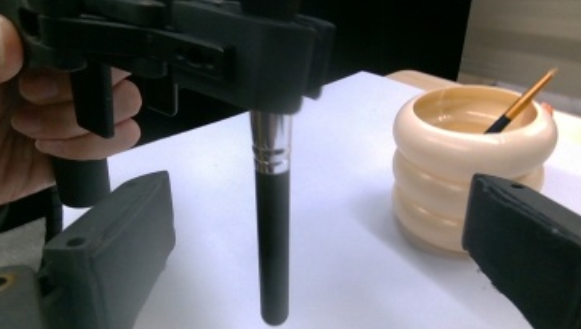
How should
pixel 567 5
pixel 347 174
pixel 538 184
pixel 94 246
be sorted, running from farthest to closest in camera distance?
pixel 567 5 > pixel 347 174 > pixel 538 184 > pixel 94 246

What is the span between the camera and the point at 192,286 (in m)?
0.27

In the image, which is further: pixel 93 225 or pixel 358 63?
pixel 358 63

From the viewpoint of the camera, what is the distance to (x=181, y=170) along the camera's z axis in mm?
423

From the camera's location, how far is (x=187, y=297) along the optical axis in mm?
261

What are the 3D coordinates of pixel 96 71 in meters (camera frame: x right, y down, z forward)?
(-0.065, -0.031, 0.116)

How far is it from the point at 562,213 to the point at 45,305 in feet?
0.33

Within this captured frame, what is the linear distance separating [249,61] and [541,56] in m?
1.63

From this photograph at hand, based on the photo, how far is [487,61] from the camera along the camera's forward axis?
5.020 feet

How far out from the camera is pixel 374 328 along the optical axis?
22.0 centimetres

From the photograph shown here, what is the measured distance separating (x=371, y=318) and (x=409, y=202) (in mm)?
91

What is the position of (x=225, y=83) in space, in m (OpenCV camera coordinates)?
(-0.018, -0.022, 0.095)

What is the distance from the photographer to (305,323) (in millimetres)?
230

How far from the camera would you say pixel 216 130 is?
1.668ft

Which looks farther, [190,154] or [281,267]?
[190,154]

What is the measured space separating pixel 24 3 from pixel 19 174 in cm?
10.6

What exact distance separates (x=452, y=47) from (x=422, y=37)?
175 millimetres

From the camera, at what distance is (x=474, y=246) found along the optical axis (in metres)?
0.09

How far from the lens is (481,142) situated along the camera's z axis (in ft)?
0.68

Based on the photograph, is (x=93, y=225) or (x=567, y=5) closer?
(x=93, y=225)

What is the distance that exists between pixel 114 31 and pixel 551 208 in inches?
4.54

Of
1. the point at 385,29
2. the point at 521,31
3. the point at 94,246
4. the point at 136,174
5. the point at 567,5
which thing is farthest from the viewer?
the point at 521,31

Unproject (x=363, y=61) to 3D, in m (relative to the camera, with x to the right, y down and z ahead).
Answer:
(0.233, -0.330, 1.115)
